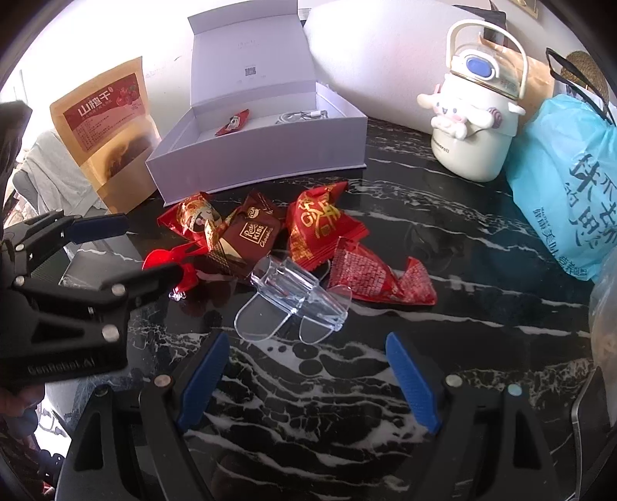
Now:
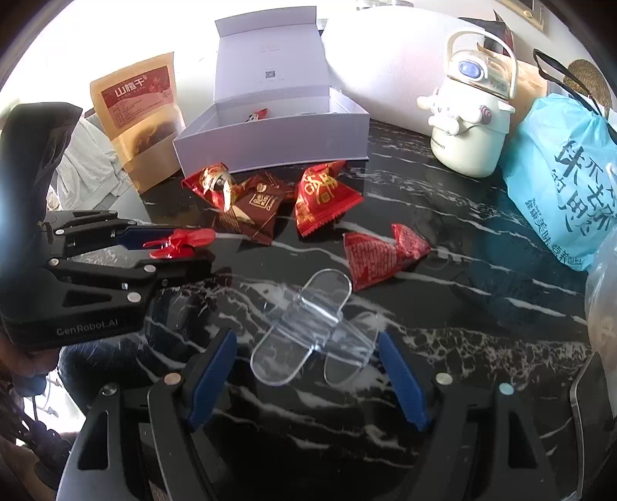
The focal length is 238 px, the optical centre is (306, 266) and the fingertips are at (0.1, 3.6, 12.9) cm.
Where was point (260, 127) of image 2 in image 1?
[244, 139]
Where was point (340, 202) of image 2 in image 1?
[343, 235]
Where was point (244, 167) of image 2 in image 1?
[229, 184]
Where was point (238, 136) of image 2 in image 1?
[219, 150]
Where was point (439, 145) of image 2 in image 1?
[441, 147]
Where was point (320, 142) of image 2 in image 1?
[313, 151]
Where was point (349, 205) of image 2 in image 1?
[354, 239]
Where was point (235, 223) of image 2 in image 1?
[224, 262]
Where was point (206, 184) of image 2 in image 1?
[184, 223]
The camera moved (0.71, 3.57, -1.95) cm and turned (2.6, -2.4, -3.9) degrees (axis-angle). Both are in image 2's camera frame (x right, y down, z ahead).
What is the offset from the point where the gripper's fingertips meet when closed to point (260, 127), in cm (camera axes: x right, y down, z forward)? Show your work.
Match in image 1: (244, 139)
Lens distortion: too large to triangulate
Depth ≈ 21.4 cm
Right of the camera ≈ -4.8 cm
Down from the camera ≈ -14.5 cm
From the fingertips = (right, down, depth) − fingertips = (-4.8, -14.5, 21.4) − (0.1, 3.6, 12.9) = (-4.9, -18.1, 8.5) cm
If I closed now, would that point be between the fingertips? no
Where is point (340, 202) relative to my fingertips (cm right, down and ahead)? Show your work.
Match in image 1: (343, 235)
Lens distortion: small
Without the rotation = (343, 235) rotated by (-2.6, 2.4, 3.9) degrees = (355, 249)
Shift in y = 249 − 202 = 47 px
Pixels from centre = 249 − 266 = -17 px
Depth = (focal length × move down − pixels from centre × move ahead) / shift = (238 × 3.57 − (-17) × (-1.95)) / 47 = (849.66 − 33.15) / 47 = 816.51 / 47 = 17.4 cm
Right of the camera ≈ 2.6 cm
Down from the camera ≈ -4.9 cm
From the fingertips = (right, down, depth) − fingertips = (2.6, -4.9, 17.4) − (0.1, 3.6, 12.9) = (2.5, -8.5, 4.5) cm
If I closed now, would that point be between the fingertips? no
